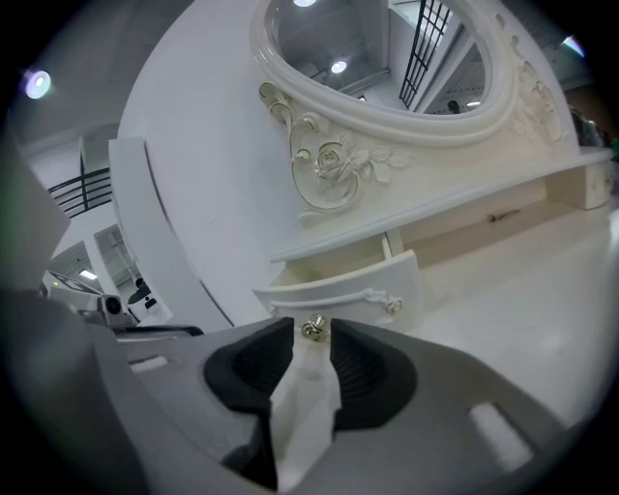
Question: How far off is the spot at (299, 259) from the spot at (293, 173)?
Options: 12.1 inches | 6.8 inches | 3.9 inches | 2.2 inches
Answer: 6.8 inches

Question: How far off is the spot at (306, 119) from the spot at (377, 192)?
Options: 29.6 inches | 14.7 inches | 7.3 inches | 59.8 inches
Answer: 7.3 inches

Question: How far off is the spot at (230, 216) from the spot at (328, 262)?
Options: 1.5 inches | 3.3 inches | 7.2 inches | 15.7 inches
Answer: 15.7 inches

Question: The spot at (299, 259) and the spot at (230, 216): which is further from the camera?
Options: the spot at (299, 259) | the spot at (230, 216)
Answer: the spot at (230, 216)

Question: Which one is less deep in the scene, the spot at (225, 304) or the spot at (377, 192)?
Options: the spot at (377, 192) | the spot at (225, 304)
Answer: the spot at (377, 192)

